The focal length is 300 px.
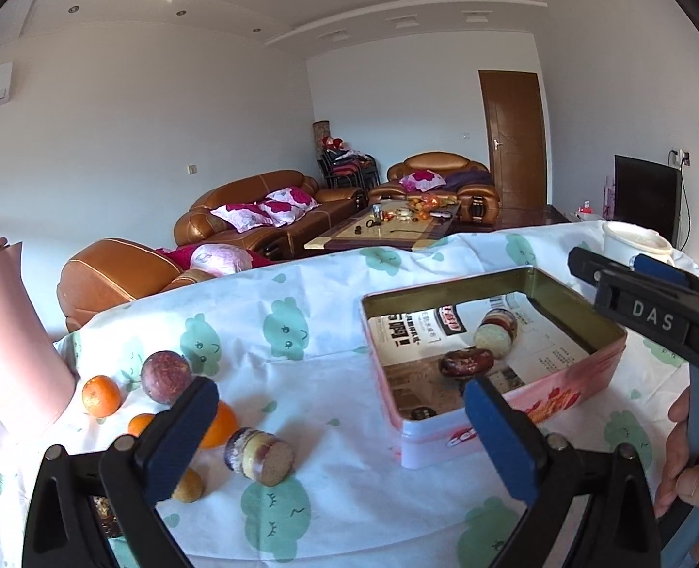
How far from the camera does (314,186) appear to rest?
146.24 inches

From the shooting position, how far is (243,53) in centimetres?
266.6

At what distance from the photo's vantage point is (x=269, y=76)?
3.169 meters

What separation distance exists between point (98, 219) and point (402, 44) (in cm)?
438.5

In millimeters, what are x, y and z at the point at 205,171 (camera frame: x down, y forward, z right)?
(-1128, 2546, -1417)

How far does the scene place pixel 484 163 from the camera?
3.680 m

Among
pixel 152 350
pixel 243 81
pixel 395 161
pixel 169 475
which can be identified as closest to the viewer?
pixel 169 475

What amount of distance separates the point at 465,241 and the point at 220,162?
3055 millimetres

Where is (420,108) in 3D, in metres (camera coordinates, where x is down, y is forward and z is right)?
(-2.535, 3.652, 1.044)

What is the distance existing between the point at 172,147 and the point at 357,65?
10.124 feet

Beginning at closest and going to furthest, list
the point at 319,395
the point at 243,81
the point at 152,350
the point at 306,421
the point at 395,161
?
the point at 306,421 → the point at 319,395 → the point at 152,350 → the point at 243,81 → the point at 395,161

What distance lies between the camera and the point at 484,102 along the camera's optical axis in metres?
3.307

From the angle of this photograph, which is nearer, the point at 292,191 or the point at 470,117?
the point at 292,191

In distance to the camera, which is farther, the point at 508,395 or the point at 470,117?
the point at 470,117

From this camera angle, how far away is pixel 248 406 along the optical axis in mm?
217

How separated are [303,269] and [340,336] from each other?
3.17 inches

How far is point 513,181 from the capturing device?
143.93 inches

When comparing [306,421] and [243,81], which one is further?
[243,81]

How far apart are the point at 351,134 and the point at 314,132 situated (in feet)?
1.947

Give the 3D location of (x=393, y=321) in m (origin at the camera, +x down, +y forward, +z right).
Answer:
(0.035, 0.282, 0.043)

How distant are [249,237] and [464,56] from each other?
12.838 ft

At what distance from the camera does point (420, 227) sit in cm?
174.6

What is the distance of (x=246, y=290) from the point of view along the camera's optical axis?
0.951 ft
